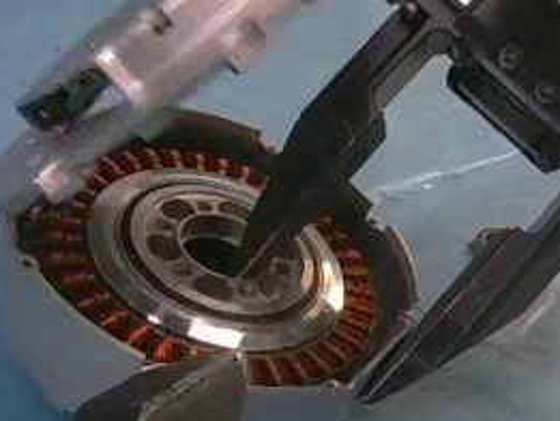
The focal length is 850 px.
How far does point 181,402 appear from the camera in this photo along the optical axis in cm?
8.4

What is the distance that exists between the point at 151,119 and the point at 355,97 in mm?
55

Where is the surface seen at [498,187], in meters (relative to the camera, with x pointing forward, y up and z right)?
(0.316, 0.009, 0.083)

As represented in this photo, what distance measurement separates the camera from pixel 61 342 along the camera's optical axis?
17.2 centimetres

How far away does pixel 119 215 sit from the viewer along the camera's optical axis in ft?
0.643

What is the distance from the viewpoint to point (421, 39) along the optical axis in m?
0.182

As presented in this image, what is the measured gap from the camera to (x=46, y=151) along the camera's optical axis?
0.159 metres

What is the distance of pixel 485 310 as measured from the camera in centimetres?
18.1

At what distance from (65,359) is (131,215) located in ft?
0.124

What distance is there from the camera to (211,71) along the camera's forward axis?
143 millimetres

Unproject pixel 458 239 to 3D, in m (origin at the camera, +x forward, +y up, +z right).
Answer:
(0.279, -0.010, 0.059)

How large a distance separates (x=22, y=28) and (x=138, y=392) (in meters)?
0.318

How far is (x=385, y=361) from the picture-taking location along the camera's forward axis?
0.614 feet

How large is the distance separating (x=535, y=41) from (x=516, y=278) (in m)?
0.050

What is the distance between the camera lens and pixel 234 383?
100 millimetres

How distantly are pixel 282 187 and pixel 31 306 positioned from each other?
0.057 m

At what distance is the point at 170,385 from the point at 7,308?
105 millimetres

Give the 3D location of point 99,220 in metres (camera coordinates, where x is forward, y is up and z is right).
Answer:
(0.193, -0.003, -0.038)
